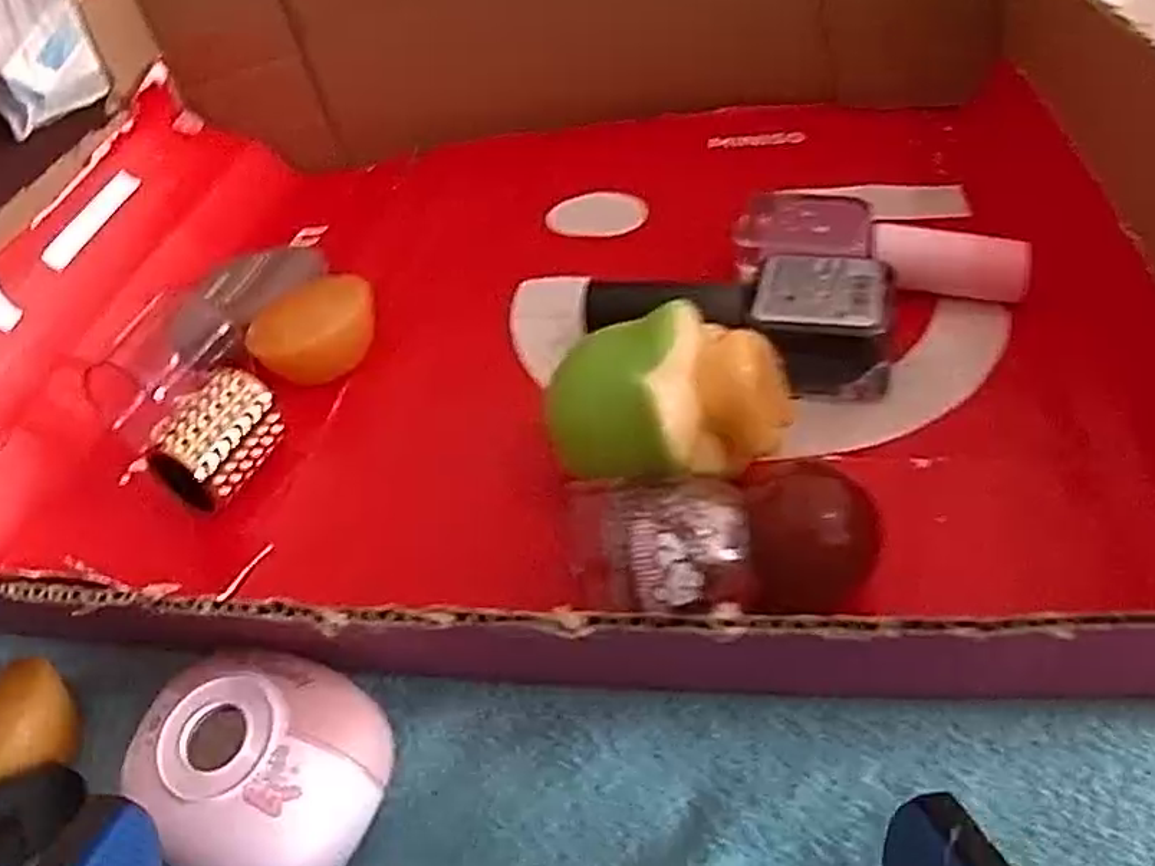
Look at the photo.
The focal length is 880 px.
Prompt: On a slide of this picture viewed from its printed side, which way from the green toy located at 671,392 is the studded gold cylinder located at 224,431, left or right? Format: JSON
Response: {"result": "left"}

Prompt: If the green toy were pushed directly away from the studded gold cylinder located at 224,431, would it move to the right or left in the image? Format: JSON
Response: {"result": "right"}

